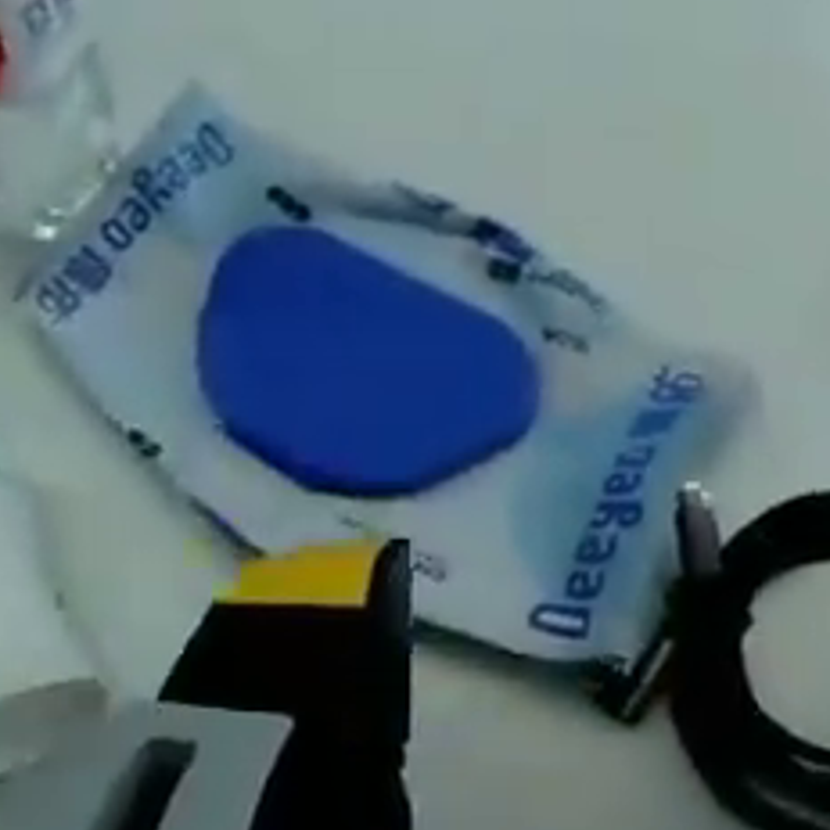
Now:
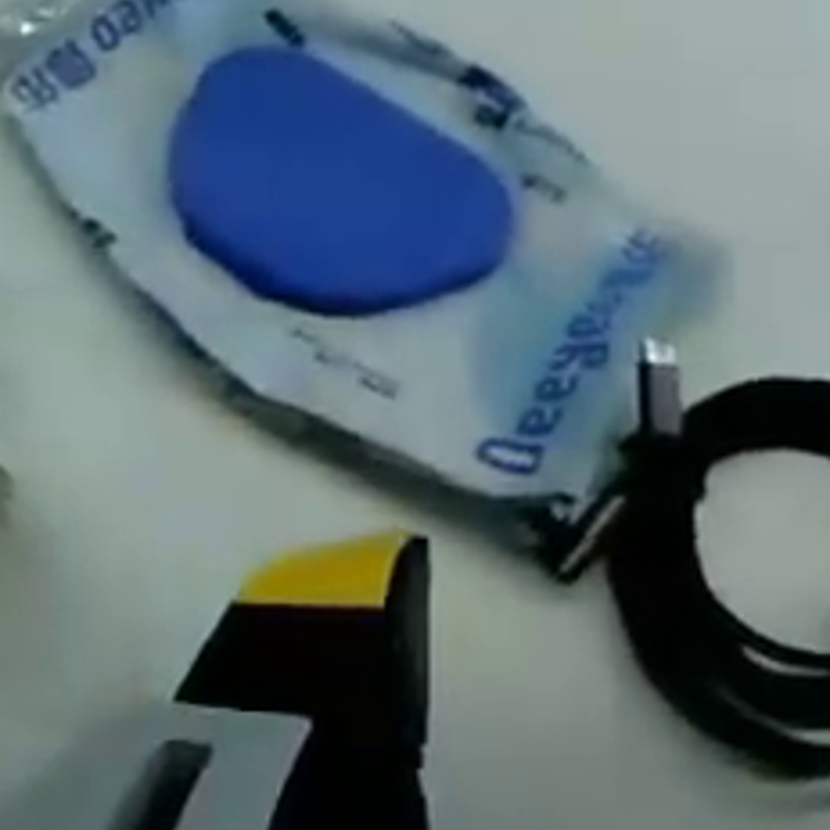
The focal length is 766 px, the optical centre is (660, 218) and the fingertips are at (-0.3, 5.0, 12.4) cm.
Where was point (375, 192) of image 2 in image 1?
[400, 369]
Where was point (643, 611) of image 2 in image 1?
[700, 738]
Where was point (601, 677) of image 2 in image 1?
[665, 807]
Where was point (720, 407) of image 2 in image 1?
[759, 534]
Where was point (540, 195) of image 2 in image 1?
[562, 347]
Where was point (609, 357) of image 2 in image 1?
[644, 514]
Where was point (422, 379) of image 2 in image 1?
[469, 555]
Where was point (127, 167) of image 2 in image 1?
[159, 371]
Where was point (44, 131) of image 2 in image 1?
[74, 342]
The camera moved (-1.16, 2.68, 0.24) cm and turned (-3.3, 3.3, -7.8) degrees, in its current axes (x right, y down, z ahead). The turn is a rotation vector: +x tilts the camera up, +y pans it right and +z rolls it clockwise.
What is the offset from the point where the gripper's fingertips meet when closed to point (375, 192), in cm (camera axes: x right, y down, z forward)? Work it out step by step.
Same point in image 1: (400, 369)
Lens distortion: too large to triangulate
Depth by eye ≈ 19.5 cm
Right of the camera ≈ -7.6 cm
Down from the camera ≈ -0.7 cm
From the fingertips = (right, down, depth) - fingertips = (-7.6, -0.7, 19.5) - (-0.3, 5.0, 12.4) = (-7.3, -5.7, 7.1) cm
Would the fingertips close on that exact spot? no
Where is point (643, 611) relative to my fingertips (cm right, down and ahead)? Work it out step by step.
Same point in image 1: (700, 738)
Lens distortion: too large to triangulate
Depth by eye ≈ 15.3 cm
Right of the camera ≈ -0.4 cm
Down from the camera ≈ 8.6 cm
From the fingertips = (right, down, depth) - fingertips = (-0.4, 8.6, 15.3) - (-0.3, 5.0, 12.4) = (-0.1, 3.6, 2.9) cm
Would the fingertips close on that exact spot? no
